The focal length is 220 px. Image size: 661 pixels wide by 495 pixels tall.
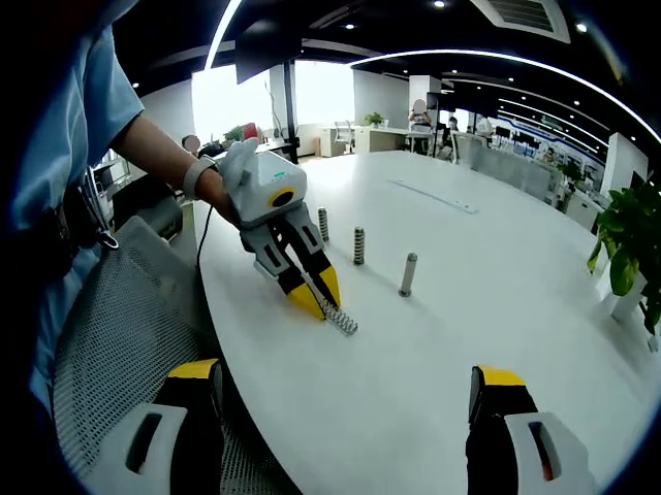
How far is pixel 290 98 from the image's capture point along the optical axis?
33.58 inches

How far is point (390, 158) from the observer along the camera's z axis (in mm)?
977

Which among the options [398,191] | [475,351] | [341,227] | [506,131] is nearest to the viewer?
[475,351]

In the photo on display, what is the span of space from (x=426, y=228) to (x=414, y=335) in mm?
254

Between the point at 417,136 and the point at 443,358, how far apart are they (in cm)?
378.3

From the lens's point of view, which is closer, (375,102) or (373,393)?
(373,393)

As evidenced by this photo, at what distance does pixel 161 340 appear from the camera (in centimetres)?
16.6

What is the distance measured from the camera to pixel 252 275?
1.008ft

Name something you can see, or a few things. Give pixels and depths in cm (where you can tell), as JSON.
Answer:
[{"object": "grey mesh chair", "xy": [115, 341]}, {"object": "loose spring", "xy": [340, 317], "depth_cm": 23.7}, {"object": "bare pin", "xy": [410, 274], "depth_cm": 25.3}]

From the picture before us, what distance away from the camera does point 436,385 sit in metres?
0.172

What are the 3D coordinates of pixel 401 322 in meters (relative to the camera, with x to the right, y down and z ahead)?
(0.070, 0.068, 0.237)

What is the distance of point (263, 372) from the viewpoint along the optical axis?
0.189m

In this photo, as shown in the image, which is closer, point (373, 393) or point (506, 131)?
point (373, 393)

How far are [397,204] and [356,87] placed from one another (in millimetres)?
5030

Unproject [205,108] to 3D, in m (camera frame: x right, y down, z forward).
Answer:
(-2.518, -2.889, 2.754)

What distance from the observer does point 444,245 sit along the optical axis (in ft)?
1.171

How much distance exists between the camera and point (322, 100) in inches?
146.05

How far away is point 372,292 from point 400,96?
5942mm
